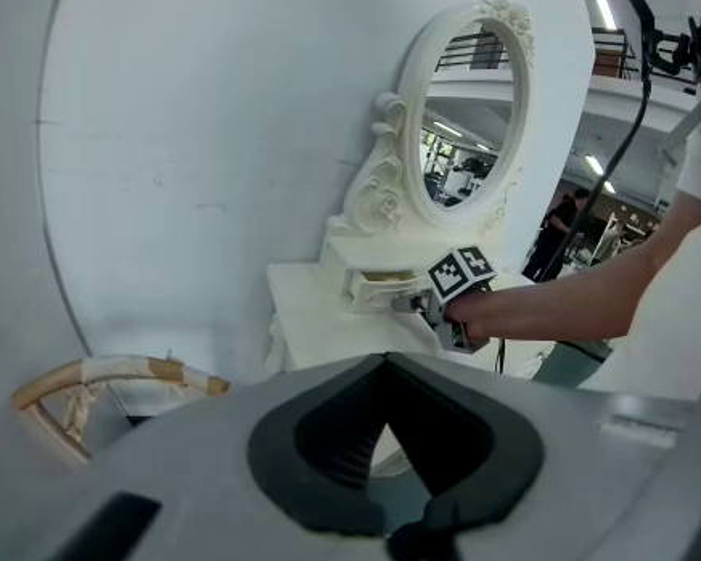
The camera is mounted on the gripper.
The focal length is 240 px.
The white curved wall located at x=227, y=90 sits 34.0 centimeters from the camera.
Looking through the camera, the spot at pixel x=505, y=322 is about 29.8 centimeters away.
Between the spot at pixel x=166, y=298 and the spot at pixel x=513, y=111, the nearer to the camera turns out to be the spot at pixel x=166, y=298.
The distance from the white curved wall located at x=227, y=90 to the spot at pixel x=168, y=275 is 40.8 centimeters.
